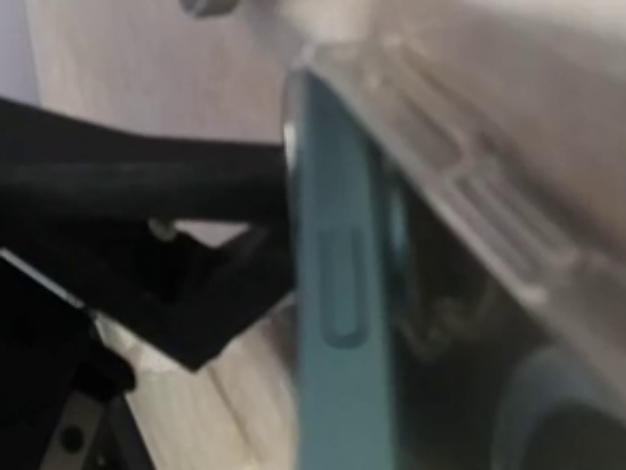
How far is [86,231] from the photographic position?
0.195 metres

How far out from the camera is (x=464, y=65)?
121 mm

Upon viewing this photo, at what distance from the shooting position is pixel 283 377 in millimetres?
231

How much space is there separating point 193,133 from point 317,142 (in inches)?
5.93

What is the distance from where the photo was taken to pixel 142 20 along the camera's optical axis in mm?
296

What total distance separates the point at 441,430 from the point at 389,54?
0.162ft

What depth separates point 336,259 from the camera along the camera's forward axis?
96 mm

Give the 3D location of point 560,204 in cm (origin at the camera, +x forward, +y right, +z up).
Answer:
(10.8, 2.5, 0.3)

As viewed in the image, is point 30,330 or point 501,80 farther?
point 30,330

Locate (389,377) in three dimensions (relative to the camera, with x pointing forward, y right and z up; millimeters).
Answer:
(83, 6, -11)

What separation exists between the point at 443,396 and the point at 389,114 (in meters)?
0.039

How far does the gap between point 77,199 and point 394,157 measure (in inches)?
3.12

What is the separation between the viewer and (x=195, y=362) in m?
0.213

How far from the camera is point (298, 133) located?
0.121m

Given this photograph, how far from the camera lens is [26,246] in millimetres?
199

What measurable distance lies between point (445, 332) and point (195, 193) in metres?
0.050

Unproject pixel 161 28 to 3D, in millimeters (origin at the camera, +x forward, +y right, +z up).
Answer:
(275, -39, 53)

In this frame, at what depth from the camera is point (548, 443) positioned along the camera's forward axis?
0.376 feet

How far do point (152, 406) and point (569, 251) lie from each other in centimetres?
36.7

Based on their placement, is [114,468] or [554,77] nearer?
[554,77]

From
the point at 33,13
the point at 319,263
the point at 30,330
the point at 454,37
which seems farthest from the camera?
the point at 33,13

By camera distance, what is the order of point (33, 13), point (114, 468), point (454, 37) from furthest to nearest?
point (33, 13) → point (114, 468) → point (454, 37)

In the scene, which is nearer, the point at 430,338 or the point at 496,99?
the point at 496,99
